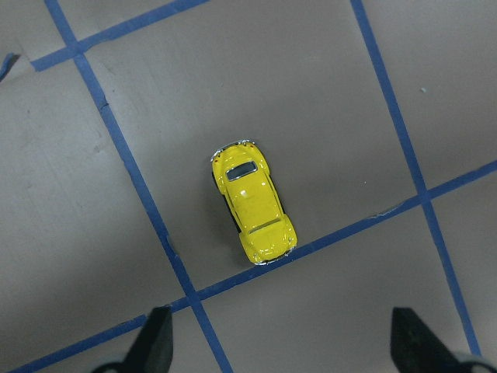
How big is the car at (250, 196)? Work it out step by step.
Actual size ≈ 10.9 cm
Opposite edges: (228, 145), (278, 258)
Size in the image = √((278 − 228)² + (258 − 145)²) = 124 px
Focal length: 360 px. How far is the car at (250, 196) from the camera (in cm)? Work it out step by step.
Depth = focal length × actual size ÷ size in the image = 360 × 10.9 ÷ 124 = 31.6 cm
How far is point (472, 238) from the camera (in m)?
0.357
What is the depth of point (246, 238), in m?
0.310
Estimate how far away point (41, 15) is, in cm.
29.7
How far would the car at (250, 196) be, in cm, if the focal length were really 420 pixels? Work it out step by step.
Depth = focal length × actual size ÷ size in the image = 420 × 10.9 ÷ 124 = 36.9 cm
